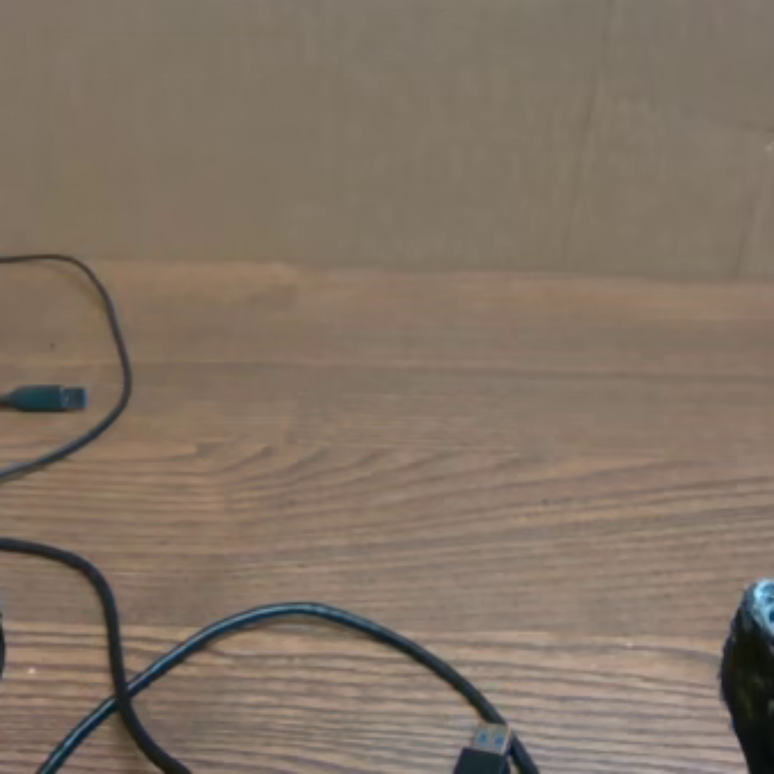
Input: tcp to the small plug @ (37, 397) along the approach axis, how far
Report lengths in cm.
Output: 30.3 centimeters forward.
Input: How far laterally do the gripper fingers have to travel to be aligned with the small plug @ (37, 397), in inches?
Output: Probably 7.6 inches left.
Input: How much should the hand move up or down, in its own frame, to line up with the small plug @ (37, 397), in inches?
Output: Go 5.2 inches down.
